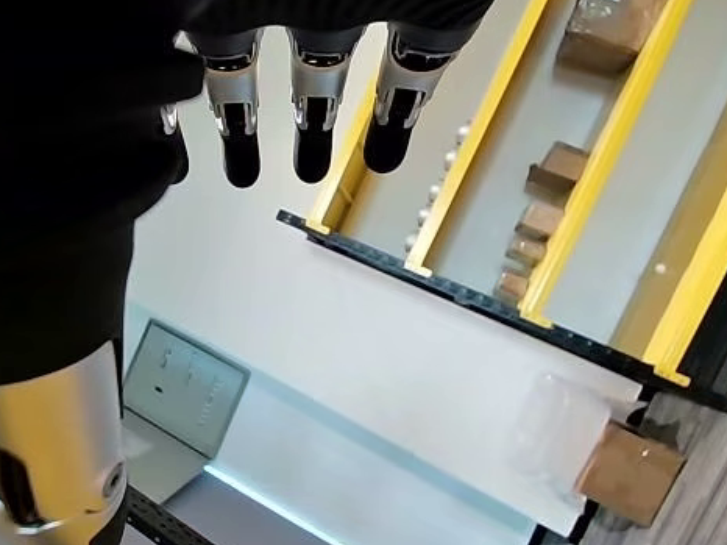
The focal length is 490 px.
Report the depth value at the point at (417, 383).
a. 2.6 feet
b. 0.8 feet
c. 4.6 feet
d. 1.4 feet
c
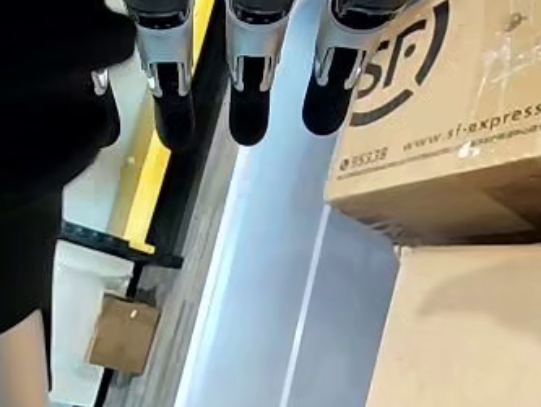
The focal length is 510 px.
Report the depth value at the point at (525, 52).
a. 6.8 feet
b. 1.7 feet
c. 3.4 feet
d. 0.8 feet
d
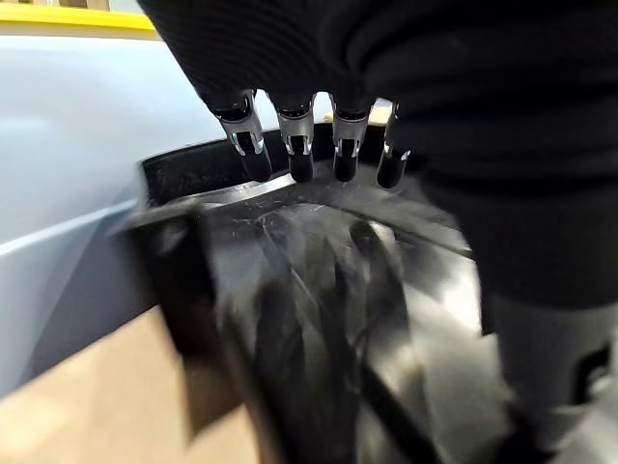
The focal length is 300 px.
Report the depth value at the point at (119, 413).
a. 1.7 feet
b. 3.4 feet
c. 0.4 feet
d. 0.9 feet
c
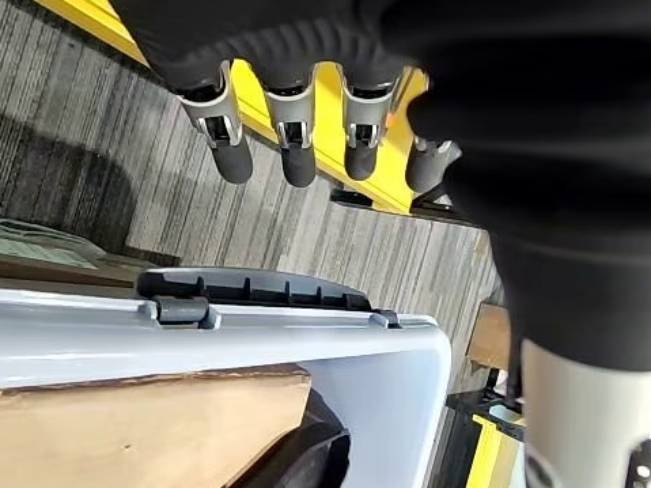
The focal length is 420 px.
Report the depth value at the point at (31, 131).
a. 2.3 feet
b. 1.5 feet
b
